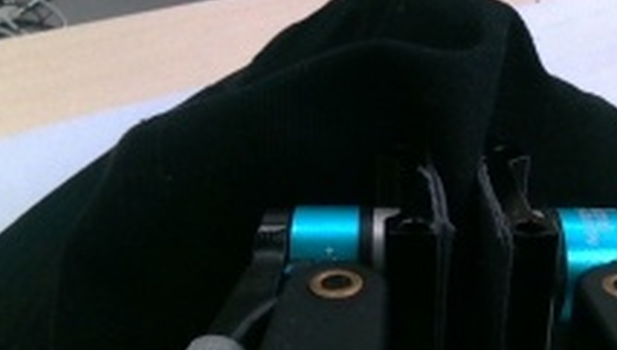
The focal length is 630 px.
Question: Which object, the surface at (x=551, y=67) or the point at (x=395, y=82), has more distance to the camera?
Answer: The surface at (x=551, y=67)

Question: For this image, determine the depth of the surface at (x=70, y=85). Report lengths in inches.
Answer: 13.4 inches

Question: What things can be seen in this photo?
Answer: Black fabric, gripper jaws, a tabletop and a white surface

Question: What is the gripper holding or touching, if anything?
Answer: A piece of black fabric

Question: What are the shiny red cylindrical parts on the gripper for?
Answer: The shiny cylindrical parts on the gripper are blue, not red, and the photo doesn't show what they are for.

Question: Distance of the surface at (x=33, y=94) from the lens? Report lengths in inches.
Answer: 13.2 inches

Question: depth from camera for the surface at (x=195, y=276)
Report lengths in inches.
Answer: 4.7 inches

